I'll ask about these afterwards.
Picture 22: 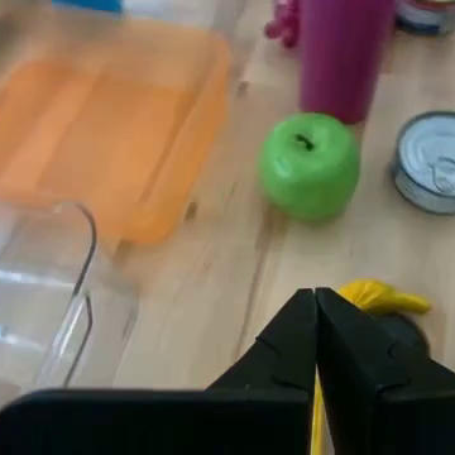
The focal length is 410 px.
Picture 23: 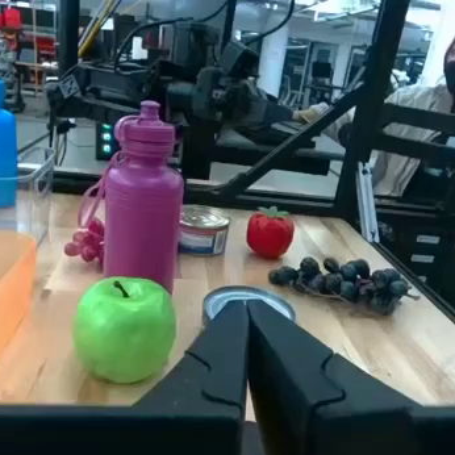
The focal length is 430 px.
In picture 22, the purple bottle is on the right.
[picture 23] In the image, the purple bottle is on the left.
